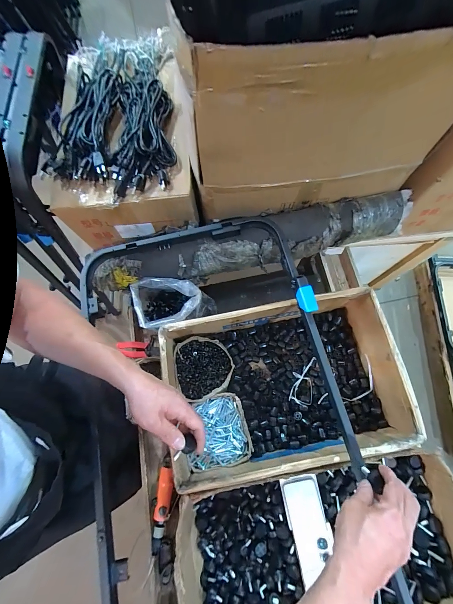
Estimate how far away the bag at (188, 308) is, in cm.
71.0
